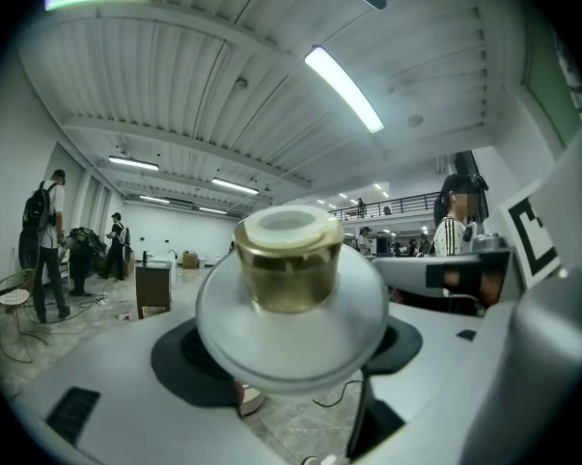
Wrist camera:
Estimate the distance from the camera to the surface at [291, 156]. Approximately 2.62m.
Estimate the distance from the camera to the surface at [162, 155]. Approximately 2.21m.
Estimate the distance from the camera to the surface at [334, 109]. Approximately 1.50m.
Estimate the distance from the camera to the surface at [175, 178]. Approximately 3.08m.
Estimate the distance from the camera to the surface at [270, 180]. Approximately 3.66m.
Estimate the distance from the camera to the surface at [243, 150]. Approximately 2.38m.
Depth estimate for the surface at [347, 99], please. Approximately 1.02m.
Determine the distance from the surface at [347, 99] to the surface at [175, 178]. Approximately 4.16m.
